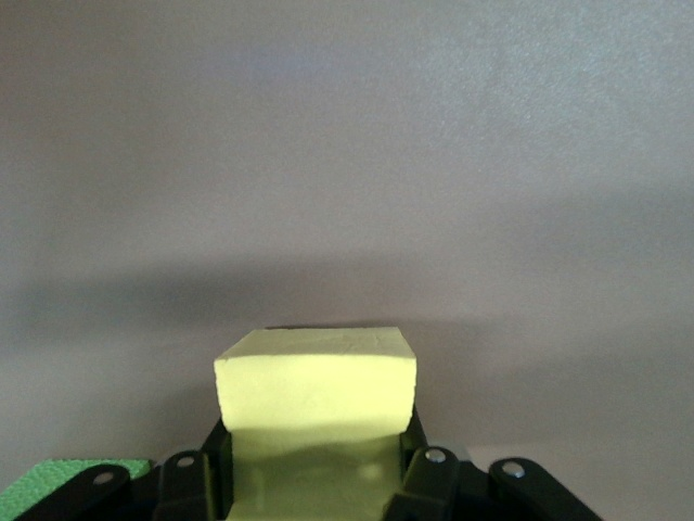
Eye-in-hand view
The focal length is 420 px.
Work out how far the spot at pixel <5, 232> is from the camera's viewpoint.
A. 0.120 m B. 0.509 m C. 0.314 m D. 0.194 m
D
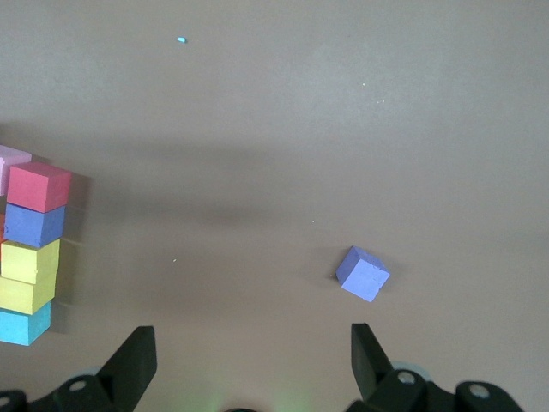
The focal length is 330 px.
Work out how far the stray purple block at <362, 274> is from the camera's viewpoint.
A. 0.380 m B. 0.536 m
B
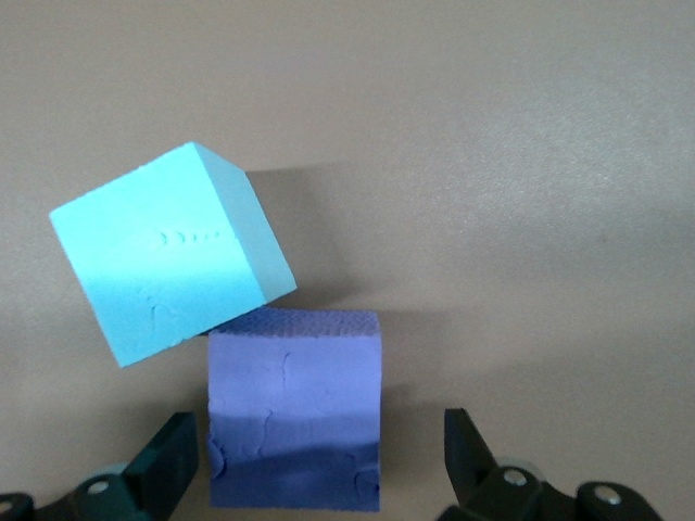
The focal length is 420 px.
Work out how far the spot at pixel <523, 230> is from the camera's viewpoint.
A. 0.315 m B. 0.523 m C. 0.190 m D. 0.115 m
C
